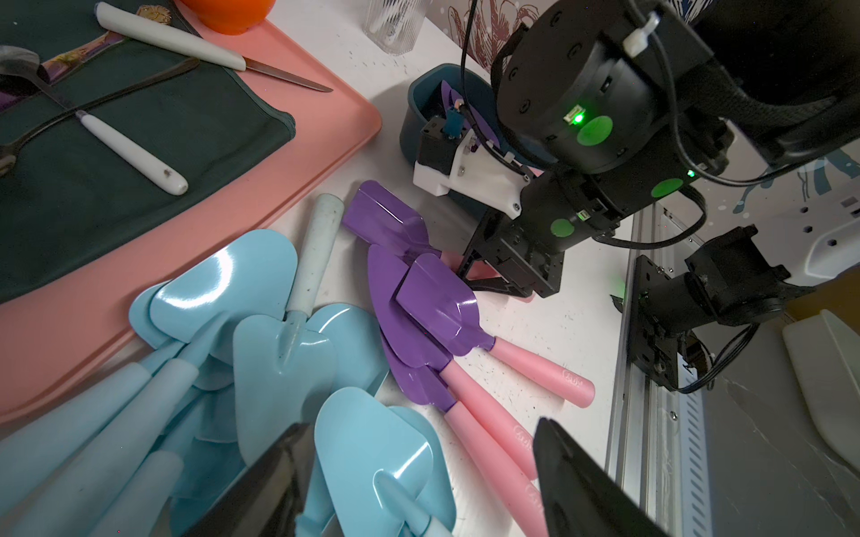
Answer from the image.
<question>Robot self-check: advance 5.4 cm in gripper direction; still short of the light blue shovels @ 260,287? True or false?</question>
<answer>True</answer>
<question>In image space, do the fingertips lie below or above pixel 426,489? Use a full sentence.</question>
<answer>In the picture, the fingertips are above pixel 426,489.</answer>
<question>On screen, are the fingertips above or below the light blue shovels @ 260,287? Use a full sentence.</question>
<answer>The fingertips appear below the light blue shovels @ 260,287 in the photo.</answer>
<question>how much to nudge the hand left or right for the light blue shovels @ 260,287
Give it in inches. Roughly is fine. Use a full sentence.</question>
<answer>The left/right displacement of the light blue shovels @ 260,287 relative to the tool tip is 5 in to the left.</answer>
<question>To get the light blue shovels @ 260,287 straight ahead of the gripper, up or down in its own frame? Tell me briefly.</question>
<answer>Move down.</answer>
